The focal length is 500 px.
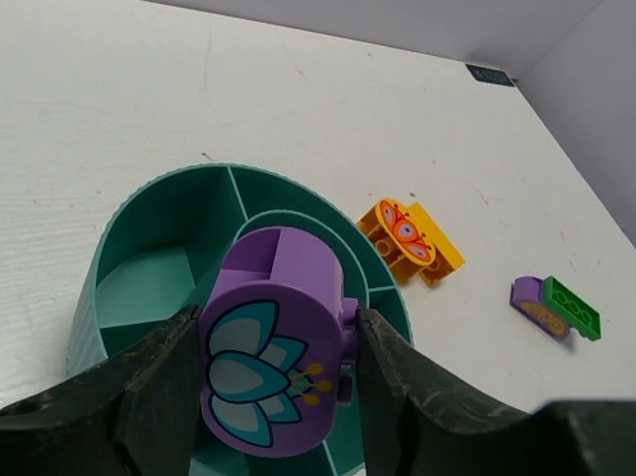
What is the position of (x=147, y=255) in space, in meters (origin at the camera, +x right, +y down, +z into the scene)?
(-0.092, 0.010, 0.266)

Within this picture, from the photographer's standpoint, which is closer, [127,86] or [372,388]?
[372,388]

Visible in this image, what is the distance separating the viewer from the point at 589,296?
1.822ft

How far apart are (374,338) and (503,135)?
2.031ft

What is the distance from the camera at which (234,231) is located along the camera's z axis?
235 mm

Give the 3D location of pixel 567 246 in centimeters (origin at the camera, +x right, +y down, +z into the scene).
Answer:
(29.0, 1.1, 59.1)

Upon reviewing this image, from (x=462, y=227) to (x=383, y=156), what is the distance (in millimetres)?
105

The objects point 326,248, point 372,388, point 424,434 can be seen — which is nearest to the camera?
point 424,434

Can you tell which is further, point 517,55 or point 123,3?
point 517,55

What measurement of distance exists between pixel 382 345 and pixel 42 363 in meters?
0.201

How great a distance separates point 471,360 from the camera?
0.400 metres

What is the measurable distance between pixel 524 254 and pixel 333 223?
1.111 ft

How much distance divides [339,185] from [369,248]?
0.179 meters

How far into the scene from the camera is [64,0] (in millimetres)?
382

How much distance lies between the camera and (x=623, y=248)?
67.2 centimetres

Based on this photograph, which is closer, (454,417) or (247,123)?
(454,417)

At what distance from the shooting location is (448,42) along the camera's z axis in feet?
2.247

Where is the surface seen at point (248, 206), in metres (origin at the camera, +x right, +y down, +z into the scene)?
(-0.036, -0.016, 0.263)

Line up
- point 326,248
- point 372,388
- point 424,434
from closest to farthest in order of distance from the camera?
point 424,434 → point 372,388 → point 326,248

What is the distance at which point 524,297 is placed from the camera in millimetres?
462

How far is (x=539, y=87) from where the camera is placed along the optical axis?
831 millimetres

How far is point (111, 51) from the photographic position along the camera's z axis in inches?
14.95

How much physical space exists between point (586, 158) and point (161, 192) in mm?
749
